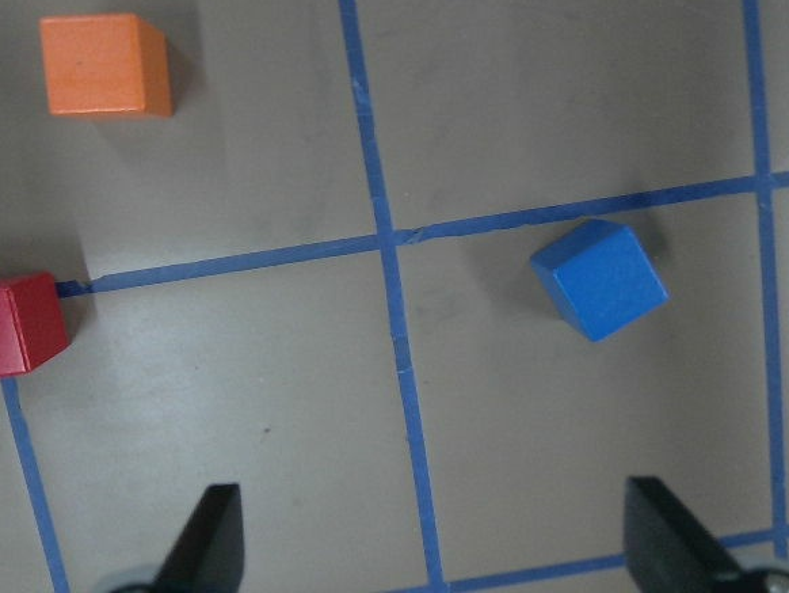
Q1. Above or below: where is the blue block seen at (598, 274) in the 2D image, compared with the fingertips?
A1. Above.

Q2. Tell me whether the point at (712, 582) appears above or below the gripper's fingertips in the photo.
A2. Below.

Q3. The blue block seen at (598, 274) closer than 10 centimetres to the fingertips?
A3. No.

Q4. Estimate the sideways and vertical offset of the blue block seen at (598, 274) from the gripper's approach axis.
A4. 10.6 centimetres right; 3.3 centimetres up.

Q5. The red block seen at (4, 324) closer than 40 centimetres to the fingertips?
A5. Yes.

